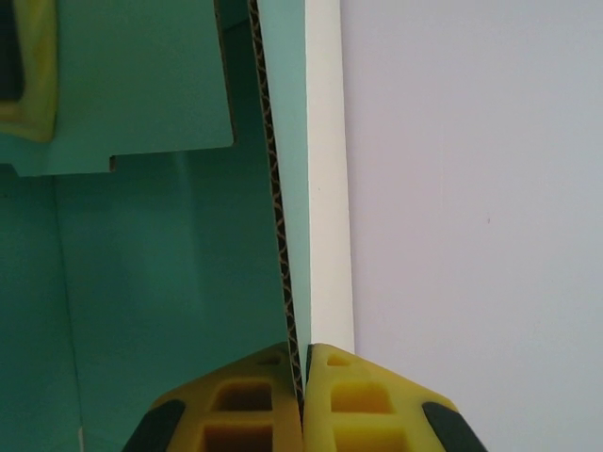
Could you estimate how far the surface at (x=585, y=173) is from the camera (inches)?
15.3 inches

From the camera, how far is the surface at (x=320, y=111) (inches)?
15.8 inches

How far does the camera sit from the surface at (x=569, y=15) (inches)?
14.5 inches

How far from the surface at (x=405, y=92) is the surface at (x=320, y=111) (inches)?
4.8 inches

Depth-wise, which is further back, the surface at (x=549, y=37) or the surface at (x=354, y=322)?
The surface at (x=354, y=322)

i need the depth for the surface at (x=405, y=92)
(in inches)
17.7 inches

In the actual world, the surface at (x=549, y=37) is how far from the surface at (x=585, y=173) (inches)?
5.8 inches

